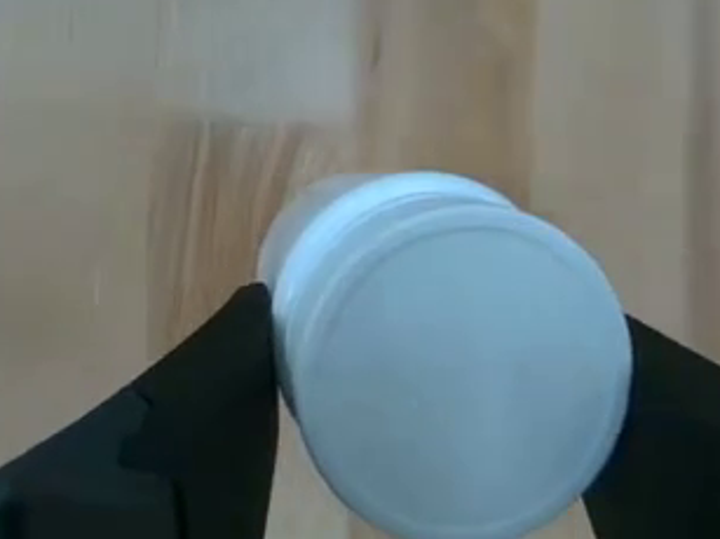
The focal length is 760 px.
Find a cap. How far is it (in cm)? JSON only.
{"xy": [308, 350], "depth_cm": 8.0}
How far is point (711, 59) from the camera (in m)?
0.194
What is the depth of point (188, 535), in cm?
6.1
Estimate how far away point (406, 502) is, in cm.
8.0
